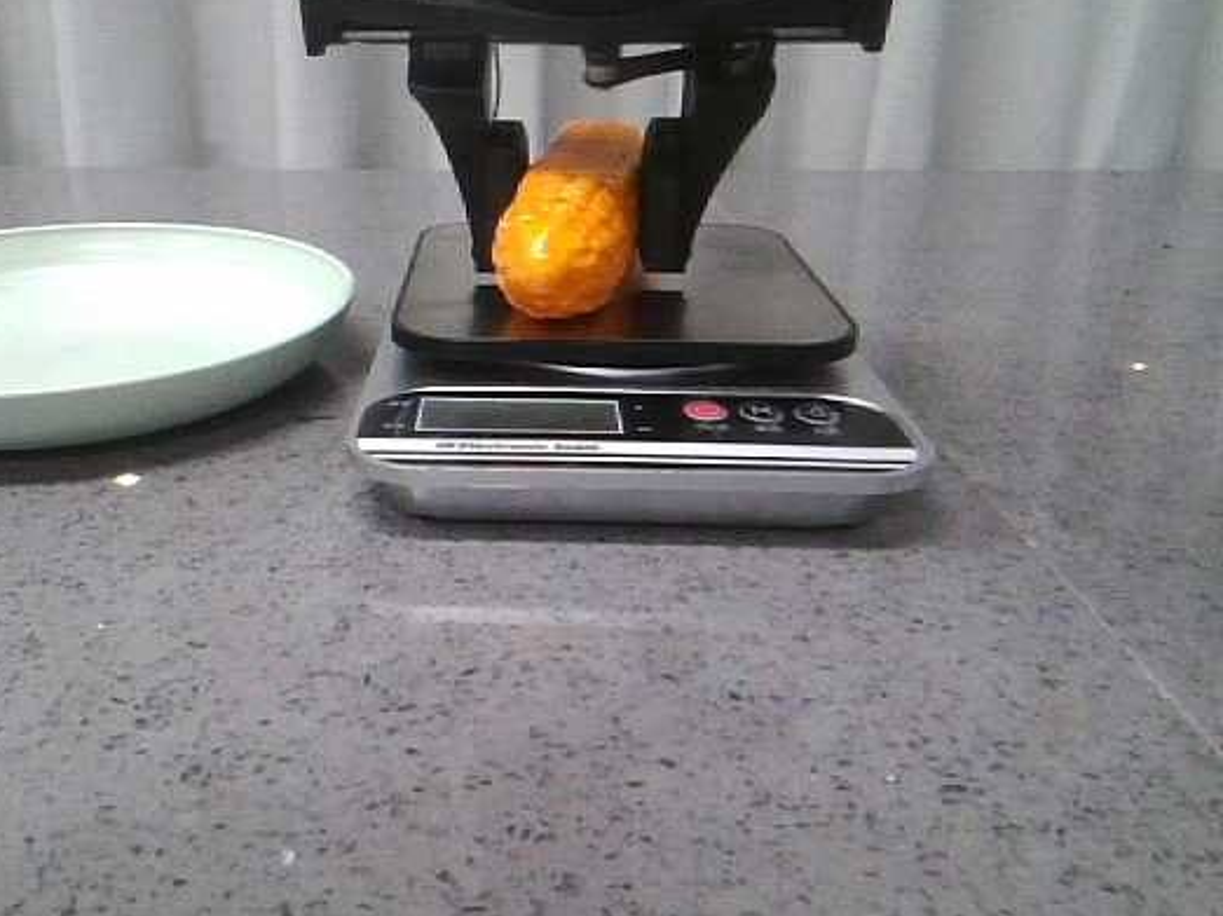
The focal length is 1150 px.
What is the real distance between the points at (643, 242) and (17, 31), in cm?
63.2
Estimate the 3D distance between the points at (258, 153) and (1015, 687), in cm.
69.7
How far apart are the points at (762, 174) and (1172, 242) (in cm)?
30.7
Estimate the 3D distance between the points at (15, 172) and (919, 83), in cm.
63.2
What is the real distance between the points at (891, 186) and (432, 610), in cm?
59.6
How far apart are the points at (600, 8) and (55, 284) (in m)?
0.27
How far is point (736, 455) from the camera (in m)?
0.29
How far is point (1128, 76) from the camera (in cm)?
73.6
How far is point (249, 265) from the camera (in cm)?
46.6
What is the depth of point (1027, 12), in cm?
79.2
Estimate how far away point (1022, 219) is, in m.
0.83
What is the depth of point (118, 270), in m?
0.48
